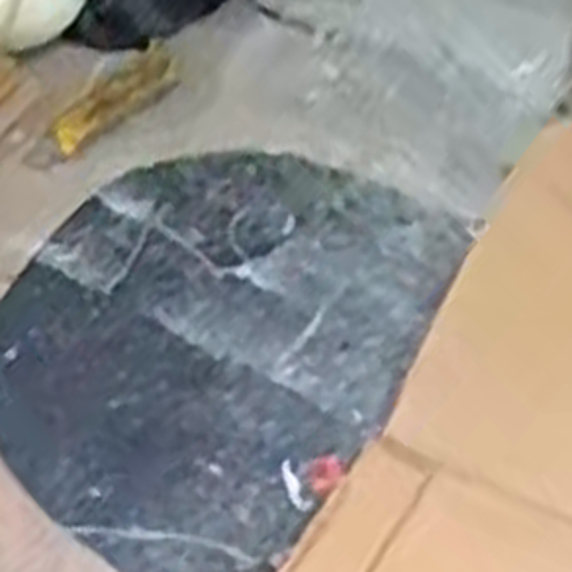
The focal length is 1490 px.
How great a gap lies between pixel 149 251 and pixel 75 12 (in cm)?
24.1

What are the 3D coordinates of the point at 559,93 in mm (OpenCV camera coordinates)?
(196, -138, 1115)

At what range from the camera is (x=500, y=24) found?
44.41 inches

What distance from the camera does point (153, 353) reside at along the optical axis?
946mm

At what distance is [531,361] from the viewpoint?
2.819 ft

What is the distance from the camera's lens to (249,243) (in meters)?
1.019

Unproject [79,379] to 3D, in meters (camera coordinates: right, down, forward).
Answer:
(-0.129, 0.058, 0.920)

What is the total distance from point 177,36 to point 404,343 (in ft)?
1.111

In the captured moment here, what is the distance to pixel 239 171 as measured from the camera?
106.4 cm

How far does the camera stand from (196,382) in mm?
930

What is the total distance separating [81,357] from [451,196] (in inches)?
11.28

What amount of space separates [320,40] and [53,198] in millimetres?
263

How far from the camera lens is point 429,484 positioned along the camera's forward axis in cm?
85.6

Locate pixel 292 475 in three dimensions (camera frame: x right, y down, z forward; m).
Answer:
(0.004, 0.114, 0.894)

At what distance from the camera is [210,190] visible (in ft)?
3.448

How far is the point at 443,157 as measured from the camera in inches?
42.02

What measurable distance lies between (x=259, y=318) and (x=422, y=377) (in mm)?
130

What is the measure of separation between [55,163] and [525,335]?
37.0cm
